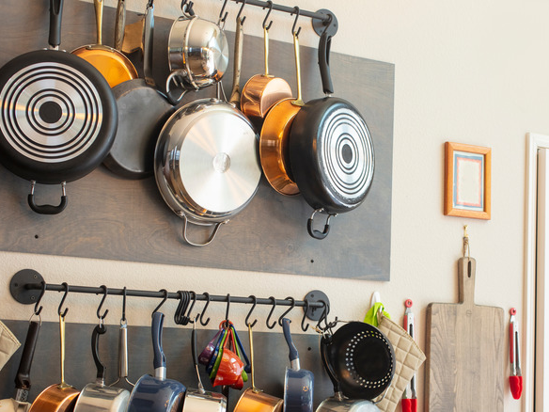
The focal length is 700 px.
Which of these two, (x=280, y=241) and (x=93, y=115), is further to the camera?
(x=280, y=241)

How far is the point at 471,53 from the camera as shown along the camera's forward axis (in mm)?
2090

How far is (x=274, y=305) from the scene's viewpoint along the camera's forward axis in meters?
1.73

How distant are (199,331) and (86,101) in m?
0.60

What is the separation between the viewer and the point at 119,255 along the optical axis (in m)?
1.64

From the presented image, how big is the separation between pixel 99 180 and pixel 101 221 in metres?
0.10

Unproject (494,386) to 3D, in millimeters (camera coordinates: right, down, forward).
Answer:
(628, 515, 1973)

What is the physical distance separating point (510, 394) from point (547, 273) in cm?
38

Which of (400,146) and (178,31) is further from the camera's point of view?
(400,146)

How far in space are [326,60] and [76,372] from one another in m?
0.97

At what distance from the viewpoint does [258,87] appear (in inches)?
69.1

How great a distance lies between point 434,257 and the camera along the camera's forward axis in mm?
1976

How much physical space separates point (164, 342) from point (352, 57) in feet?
2.99

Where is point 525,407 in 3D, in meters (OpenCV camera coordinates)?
(0.73, 0.59, 2.01)

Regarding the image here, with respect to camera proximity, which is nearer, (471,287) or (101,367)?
(101,367)

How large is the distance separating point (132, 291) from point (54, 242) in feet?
0.67

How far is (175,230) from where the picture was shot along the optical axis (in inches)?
66.7

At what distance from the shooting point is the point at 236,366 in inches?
61.8

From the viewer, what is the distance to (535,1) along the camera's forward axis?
2.18 meters

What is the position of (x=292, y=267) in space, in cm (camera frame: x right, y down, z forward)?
(5, 16, 180)

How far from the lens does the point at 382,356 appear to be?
5.50 feet
